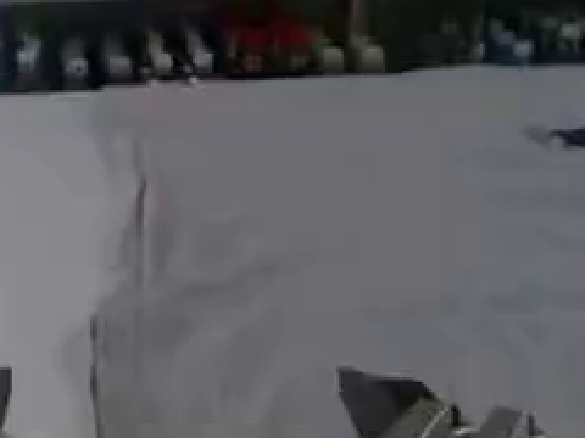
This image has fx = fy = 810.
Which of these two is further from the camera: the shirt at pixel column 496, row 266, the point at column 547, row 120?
The point at column 547, row 120 is the more distant one.
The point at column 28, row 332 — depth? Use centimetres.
Roughly 30.7 centimetres from the viewpoint.
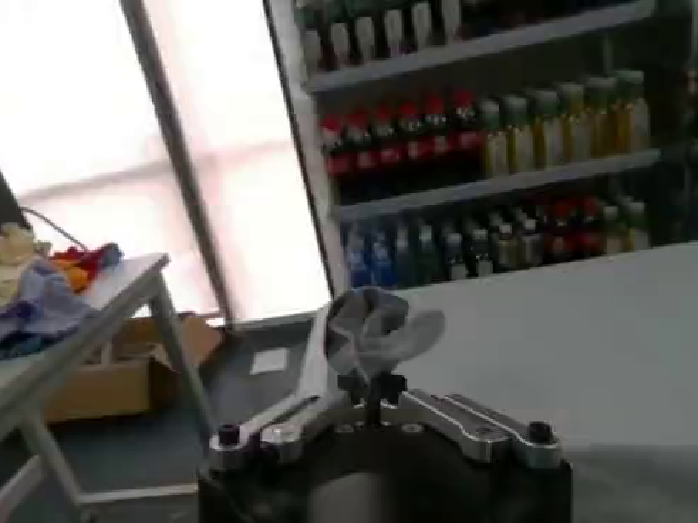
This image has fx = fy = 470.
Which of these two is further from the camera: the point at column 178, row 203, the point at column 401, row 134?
The point at column 178, row 203 is the more distant one.
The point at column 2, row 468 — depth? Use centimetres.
Roughly 174.2 centimetres from the viewpoint.
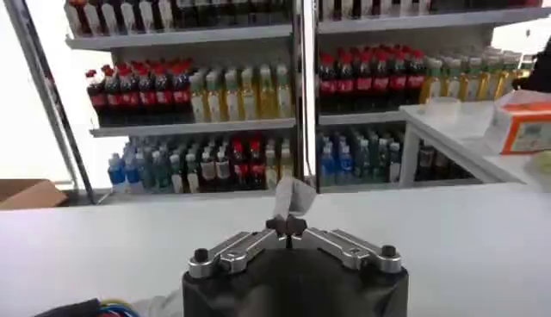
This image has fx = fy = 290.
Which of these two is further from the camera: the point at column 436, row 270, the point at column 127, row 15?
The point at column 127, row 15 is the more distant one.
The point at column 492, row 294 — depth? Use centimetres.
Roughly 29.2 centimetres from the viewpoint.
